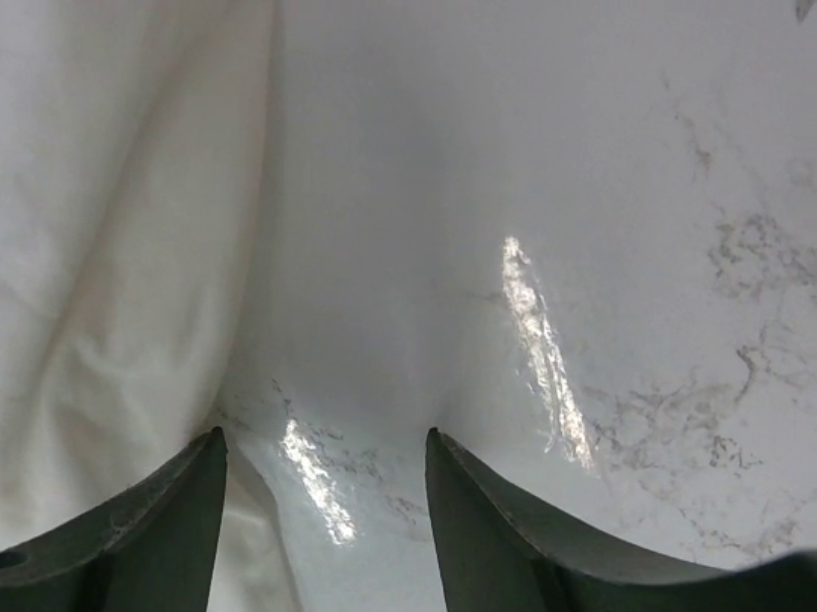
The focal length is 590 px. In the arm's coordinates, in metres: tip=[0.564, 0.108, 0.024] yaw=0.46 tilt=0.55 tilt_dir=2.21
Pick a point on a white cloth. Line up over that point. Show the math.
White cloth: pixel (58, 151)
Going straight down, the gripper lands at: (326, 437)
Gap right in the image: about -0.057 m
Gap up in the image: about 0.070 m
Image right, in the arm's axes = (cos(yaw), sin(yaw)) = (cos(0.46), sin(0.46)) = (0.896, 0.444)
Image up, in the arm's axes = (-sin(yaw), cos(yaw)) = (-0.444, 0.896)
Move = gap right * image right + gap up * image up = -0.057 * (0.896, 0.444) + 0.070 * (-0.444, 0.896) = (-0.082, 0.037) m
Goal = tip + move = (0.564, 0.108) + (-0.082, 0.037) = (0.482, 0.145) m
Length of the move = sqrt((-0.082)^2 + 0.037^2) = 0.090 m
Lined up to begin with (within 0.02 m)? 0.090 >= 0.02, so no
